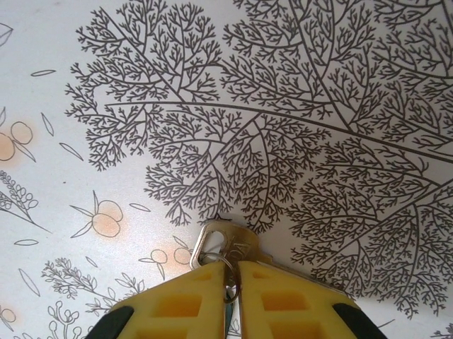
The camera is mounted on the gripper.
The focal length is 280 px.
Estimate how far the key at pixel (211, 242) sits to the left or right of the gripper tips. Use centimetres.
left by 0.7 cm
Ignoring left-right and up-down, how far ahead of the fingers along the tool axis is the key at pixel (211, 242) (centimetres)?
0.7 cm
